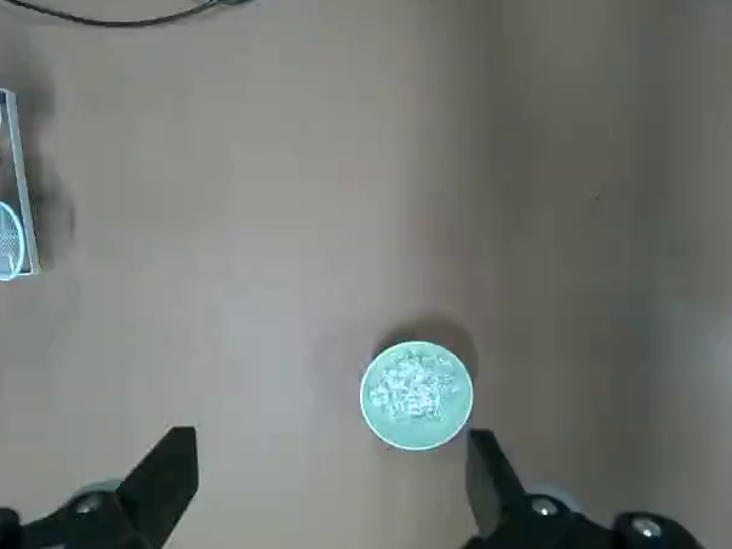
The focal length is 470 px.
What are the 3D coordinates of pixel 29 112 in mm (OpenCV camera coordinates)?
(-425, -206, 588)

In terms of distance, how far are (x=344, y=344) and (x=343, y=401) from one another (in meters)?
0.076

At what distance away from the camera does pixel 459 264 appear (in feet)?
1.960

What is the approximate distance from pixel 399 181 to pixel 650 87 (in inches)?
12.77

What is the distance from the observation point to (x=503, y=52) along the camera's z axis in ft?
1.892

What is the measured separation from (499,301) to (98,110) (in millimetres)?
561

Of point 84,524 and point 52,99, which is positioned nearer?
point 84,524

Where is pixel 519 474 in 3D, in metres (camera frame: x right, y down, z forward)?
(0.202, 0.264, 0.615)

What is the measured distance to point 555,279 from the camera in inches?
23.48

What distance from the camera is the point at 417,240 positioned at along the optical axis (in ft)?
1.955

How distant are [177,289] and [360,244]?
9.61 inches

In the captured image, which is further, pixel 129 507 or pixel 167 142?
pixel 167 142

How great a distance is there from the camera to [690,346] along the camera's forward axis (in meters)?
0.599

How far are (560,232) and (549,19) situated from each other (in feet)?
0.841

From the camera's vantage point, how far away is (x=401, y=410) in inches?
23.33

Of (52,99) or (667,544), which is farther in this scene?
(52,99)

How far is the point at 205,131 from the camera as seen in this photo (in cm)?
58.8

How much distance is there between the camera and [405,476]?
0.619 metres

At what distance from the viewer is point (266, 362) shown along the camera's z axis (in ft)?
2.005

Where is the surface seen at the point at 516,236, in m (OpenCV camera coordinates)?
(0.189, -0.047, 0.593)

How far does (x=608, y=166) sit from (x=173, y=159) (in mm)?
543
